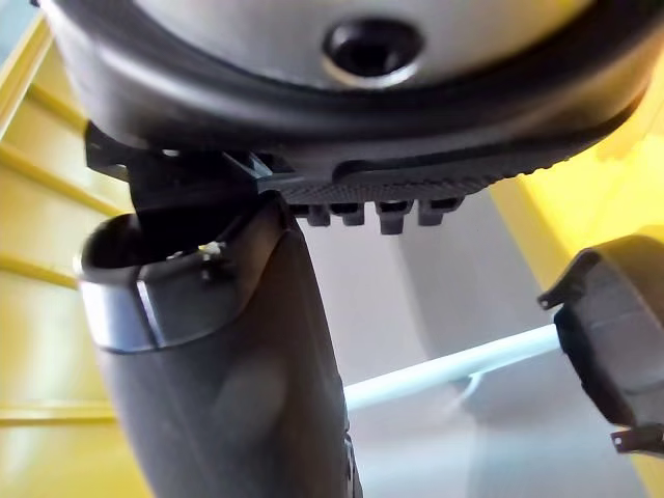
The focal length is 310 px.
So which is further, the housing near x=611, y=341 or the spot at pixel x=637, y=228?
the spot at pixel x=637, y=228

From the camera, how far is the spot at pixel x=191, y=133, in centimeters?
5.8 centimeters

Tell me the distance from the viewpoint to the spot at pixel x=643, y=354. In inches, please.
5.2 inches

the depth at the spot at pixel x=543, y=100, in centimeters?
5.5 centimeters

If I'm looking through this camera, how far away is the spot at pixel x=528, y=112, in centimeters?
5.6 centimeters

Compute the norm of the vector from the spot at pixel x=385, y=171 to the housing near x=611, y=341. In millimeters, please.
150 millimeters

